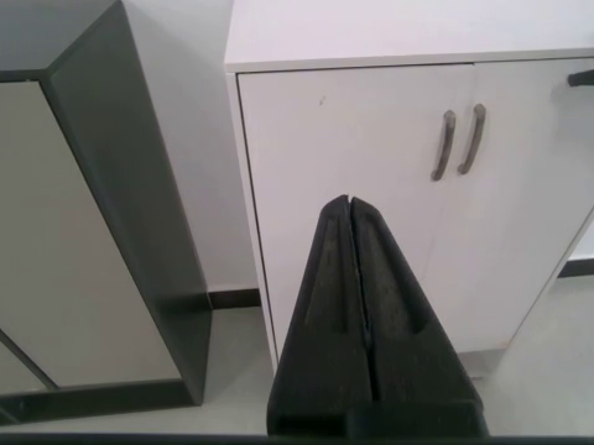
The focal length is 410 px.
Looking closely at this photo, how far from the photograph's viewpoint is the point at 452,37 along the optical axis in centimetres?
42.1

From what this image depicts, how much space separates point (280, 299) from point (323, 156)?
273 mm

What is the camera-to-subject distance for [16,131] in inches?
16.74

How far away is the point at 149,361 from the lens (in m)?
0.748

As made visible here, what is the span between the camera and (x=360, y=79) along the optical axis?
1.325 feet

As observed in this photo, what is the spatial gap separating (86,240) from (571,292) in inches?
45.58

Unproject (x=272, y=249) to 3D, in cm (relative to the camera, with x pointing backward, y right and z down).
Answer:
(-56.0, -3.3, 3.7)

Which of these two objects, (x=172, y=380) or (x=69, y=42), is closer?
(x=69, y=42)

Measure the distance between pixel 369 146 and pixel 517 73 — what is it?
0.170m

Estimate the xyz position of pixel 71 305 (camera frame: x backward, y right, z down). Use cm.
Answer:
(-62.3, -34.1, 12.7)

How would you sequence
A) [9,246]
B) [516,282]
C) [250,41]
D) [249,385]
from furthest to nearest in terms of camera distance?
[249,385] > [516,282] > [9,246] > [250,41]

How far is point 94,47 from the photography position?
1.609 ft

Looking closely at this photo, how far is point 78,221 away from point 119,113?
15.5cm

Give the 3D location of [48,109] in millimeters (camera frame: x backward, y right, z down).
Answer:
(-413, -246, -112)

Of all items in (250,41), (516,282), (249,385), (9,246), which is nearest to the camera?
(250,41)

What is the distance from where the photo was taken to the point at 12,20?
0.493 meters

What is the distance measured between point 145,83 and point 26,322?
0.418 meters

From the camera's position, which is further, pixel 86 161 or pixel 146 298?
pixel 146 298

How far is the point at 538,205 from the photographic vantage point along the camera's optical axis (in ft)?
1.775

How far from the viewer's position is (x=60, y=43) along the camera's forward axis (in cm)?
43.8

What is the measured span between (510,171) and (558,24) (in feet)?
0.561

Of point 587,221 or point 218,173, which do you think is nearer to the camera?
point 587,221

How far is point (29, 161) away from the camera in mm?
449
